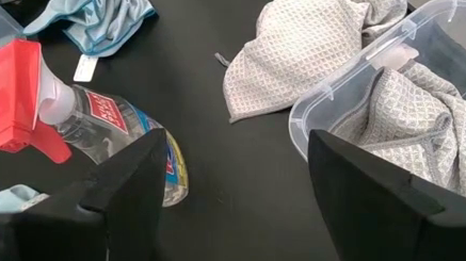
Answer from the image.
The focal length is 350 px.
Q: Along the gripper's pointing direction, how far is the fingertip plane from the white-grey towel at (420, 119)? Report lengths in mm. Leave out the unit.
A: 153
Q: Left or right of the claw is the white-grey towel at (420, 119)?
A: right
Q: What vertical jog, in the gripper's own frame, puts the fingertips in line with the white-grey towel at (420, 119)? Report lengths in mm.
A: down by 70
